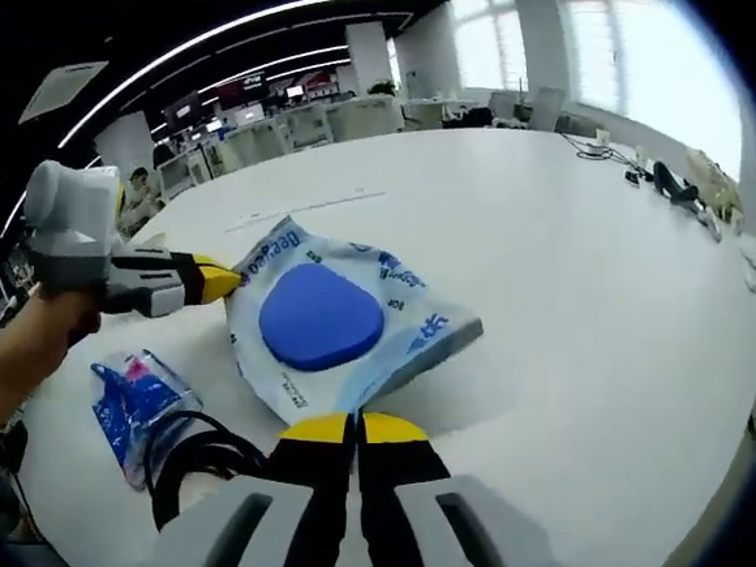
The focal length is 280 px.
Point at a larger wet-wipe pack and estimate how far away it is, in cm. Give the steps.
Position in the image: (334, 325)
Opposite edges: (260, 397), (398, 258)
Size in pixels = √((398 − 260)² + (397 − 258)²) = 196 px
Actual size ≈ 12.9 cm
Distance = focal length × actual size / size in pixels = 280 × 12.9 / 196 = 18.4 cm
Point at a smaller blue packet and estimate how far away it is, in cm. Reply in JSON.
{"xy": [144, 390], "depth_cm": 19.4}
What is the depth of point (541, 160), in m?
0.50
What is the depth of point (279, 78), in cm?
459.0
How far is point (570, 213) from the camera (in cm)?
30.7
